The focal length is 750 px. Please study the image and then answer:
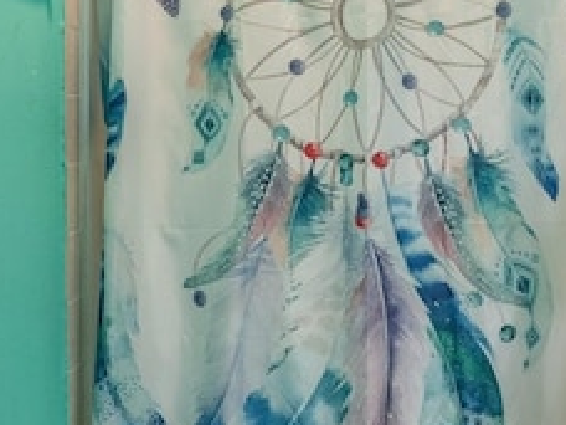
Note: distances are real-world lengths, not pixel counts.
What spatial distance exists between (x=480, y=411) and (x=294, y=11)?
3.05 feet

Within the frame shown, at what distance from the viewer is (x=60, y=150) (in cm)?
158

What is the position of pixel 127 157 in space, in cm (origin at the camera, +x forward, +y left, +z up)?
(163, 32, 12)

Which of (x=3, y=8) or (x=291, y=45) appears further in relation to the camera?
(x=291, y=45)

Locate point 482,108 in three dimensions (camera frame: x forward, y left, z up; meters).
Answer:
(1.52, -0.42, 0.22)

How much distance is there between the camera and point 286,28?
155cm

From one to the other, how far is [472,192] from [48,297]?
865 millimetres

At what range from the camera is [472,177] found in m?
1.54

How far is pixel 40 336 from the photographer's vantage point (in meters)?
1.53

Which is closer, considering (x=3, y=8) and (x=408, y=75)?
(x=3, y=8)

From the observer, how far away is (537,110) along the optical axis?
59.7 inches

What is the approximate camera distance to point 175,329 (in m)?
1.67

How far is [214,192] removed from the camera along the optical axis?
5.33 ft

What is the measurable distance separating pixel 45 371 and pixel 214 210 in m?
0.44

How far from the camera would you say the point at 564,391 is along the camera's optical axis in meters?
1.60

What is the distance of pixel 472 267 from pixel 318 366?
0.39 meters

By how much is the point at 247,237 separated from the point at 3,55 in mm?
590

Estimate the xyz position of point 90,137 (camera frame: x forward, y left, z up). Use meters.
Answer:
(1.70, 0.41, 0.17)

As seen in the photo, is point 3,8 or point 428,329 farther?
point 428,329

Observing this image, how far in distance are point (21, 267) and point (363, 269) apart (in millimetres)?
649

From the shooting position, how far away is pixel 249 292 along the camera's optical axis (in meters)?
1.63
